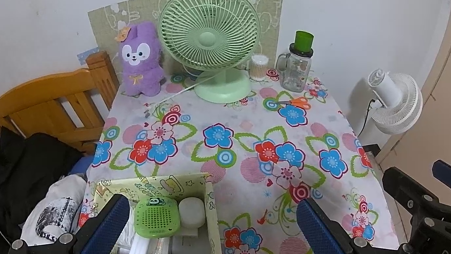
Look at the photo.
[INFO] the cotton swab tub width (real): 2.5 inches
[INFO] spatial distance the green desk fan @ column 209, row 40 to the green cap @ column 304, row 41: 10.9 inches
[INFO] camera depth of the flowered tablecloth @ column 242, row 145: 17.9 inches
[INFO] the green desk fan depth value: 14.6 inches
